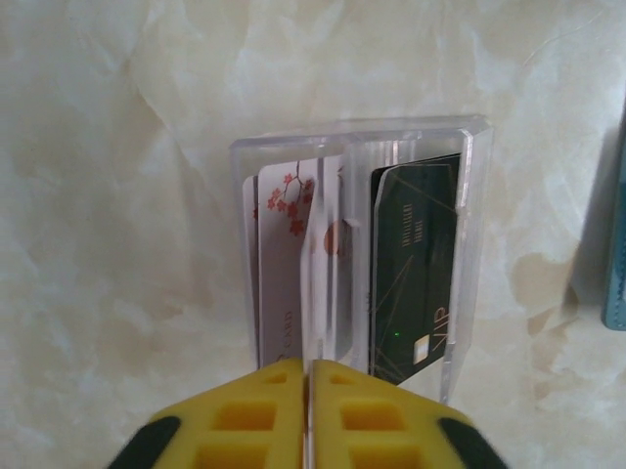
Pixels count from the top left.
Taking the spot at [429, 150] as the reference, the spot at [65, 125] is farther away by 3.0cm.
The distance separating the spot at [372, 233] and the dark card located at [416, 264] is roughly 2.7cm.
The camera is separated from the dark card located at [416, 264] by 13.7cm.
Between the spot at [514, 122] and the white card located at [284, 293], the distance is 11.0cm.
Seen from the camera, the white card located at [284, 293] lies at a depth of 12.0cm.
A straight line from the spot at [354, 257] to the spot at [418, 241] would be 2.6cm long.
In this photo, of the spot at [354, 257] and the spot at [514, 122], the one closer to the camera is the spot at [354, 257].
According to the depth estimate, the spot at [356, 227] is 11.9cm from the camera.
